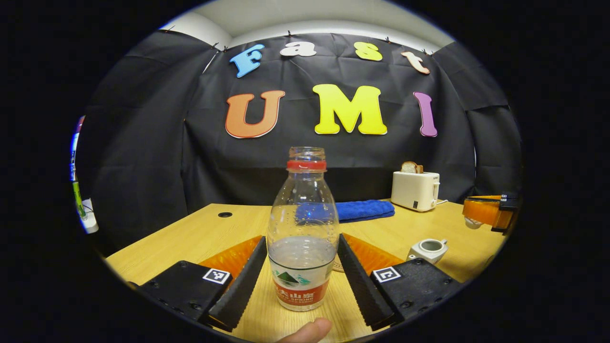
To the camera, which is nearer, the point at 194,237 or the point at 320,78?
the point at 194,237

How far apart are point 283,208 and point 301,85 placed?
74.1 cm

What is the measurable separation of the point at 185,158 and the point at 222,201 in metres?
0.310

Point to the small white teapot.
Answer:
[427, 248]

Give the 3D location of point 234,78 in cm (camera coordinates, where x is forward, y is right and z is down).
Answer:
(62.3, -38.5, -60.8)

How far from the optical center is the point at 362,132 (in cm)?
63.3

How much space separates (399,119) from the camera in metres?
0.597

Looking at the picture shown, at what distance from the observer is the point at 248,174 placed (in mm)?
630

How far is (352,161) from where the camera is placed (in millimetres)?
638

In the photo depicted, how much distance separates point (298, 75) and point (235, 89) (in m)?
0.339

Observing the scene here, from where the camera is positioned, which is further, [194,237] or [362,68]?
[362,68]

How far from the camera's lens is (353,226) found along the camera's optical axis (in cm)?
39.9

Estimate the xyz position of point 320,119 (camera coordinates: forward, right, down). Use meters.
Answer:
(0.635, 0.079, -0.282)

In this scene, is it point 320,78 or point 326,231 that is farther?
point 320,78

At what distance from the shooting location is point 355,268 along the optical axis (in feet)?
0.289

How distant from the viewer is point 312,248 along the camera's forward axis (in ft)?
0.353

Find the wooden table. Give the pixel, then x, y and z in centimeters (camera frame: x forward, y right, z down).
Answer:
(214,228), at (36.8, -26.1, 18.0)

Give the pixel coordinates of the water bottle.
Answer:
(302,233)

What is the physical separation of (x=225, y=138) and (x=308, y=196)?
0.660 metres

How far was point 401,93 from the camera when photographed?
22.71 inches
